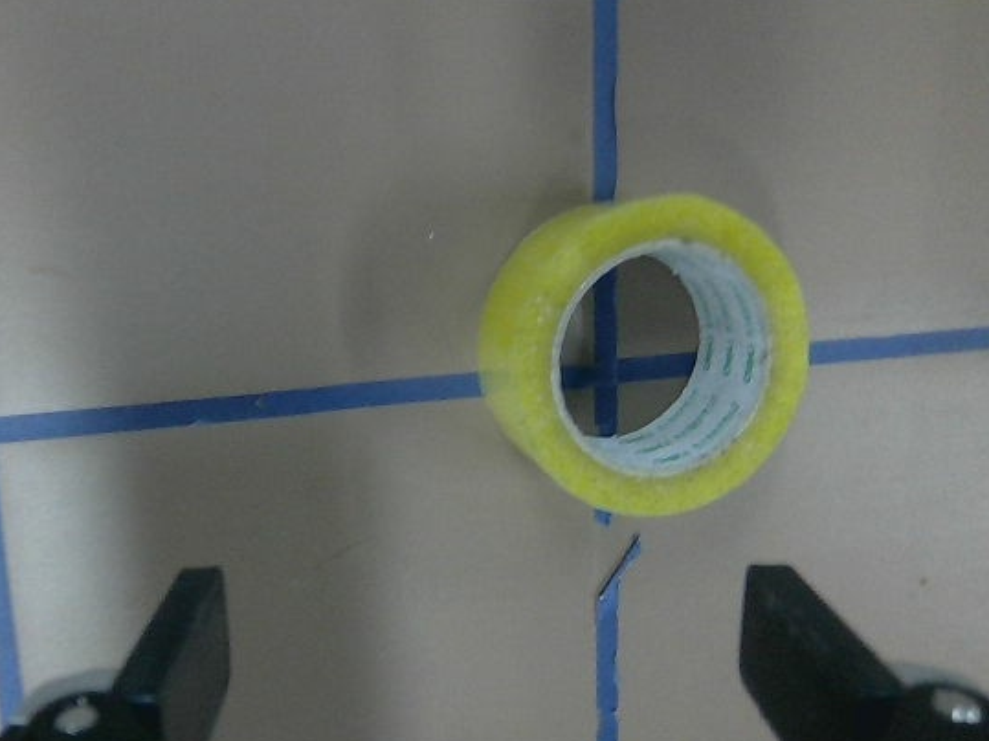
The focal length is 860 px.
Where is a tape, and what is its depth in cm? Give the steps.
Location: (733, 411)
Endpoints: (482, 378), (808, 337)
Span in the image = √((808 - 482)² + (378 - 337)²) = 329 px
Physical span ≈ 11.7 cm
Depth = focal length × physical span / span in the image = 860 × 11.7 / 329 = 30.6 cm
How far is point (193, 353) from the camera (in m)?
0.317
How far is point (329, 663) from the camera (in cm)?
34.7
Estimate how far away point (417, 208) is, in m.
0.322
